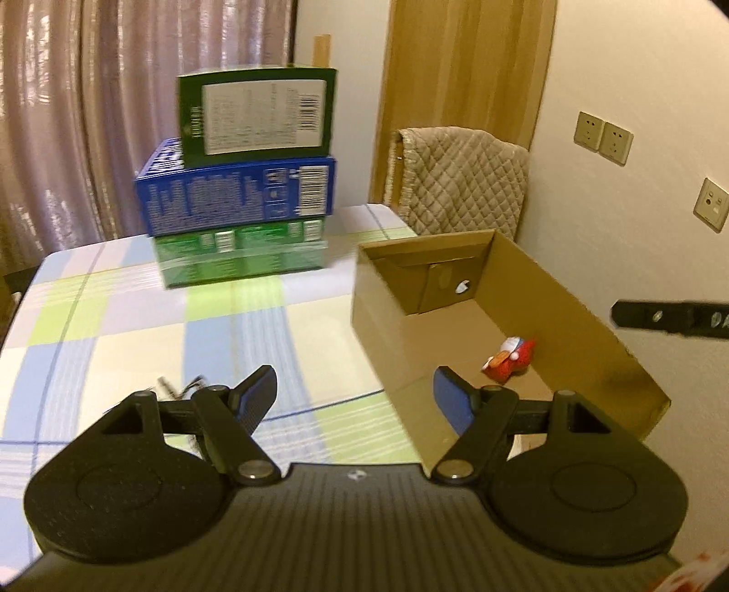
nearer the camera? the spot at column 155, row 265 or the spot at column 581, row 424
the spot at column 581, row 424
Say the depth of the spot at column 174, row 113. (in m)
1.087 meters
Give me the range from the camera to the spot at column 178, row 101. (in m)
0.324 meters
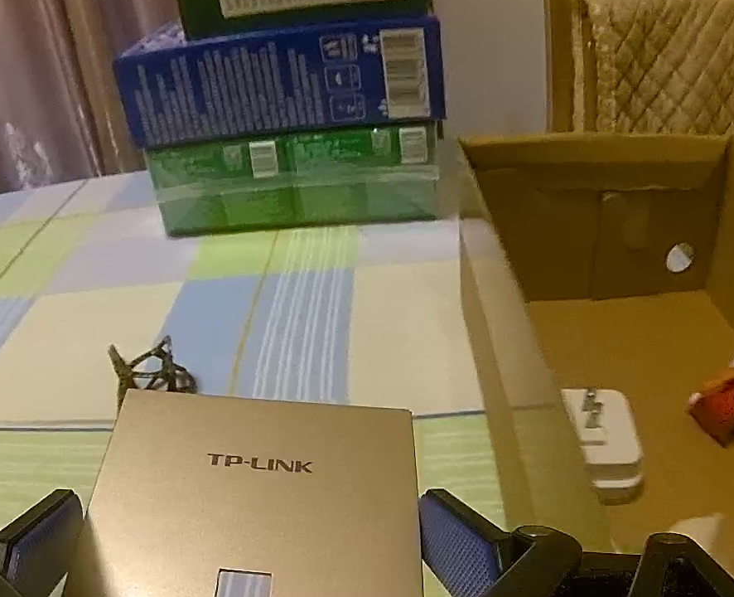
nearer the camera? the spot at column 227, row 157 or the spot at column 702, row 490
the spot at column 702, row 490
Say the depth of the spot at column 296, row 188. (in m)
0.554 meters
Give me the range from the camera to the spot at column 67, row 398. (in m)
0.400 meters
